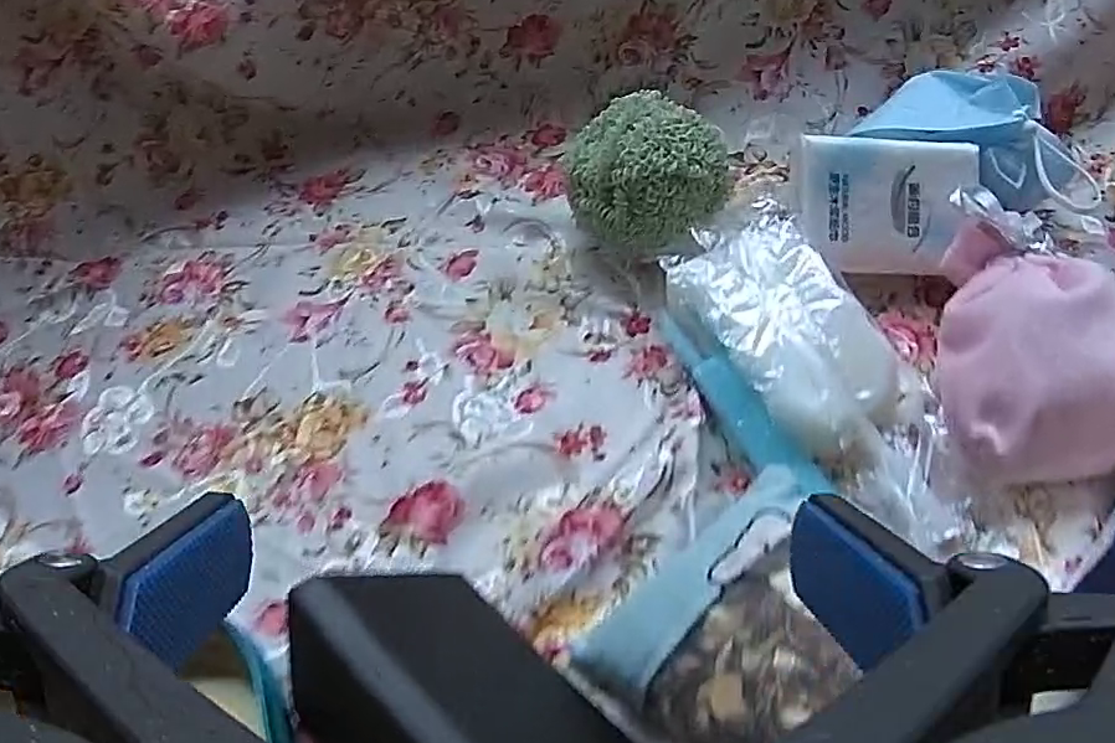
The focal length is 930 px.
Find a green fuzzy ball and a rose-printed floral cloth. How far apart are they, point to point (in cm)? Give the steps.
Green fuzzy ball: pixel (647, 184), depth ≈ 33.3 cm
Rose-printed floral cloth: pixel (293, 351), depth ≈ 35.1 cm
Offset in the image plane ≈ 14.8 cm
Depth offset = 35.1 − 33.3 = 1.8 cm
Total distance = √(offset in the image plane² + depth offset²) = √(14.8² + 1.8²) = 14.9 cm
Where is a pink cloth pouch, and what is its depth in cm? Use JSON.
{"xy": [1044, 382], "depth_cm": 25.3}
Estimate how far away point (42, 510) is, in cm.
30.4
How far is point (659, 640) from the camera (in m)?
0.23
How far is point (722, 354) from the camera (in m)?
0.30
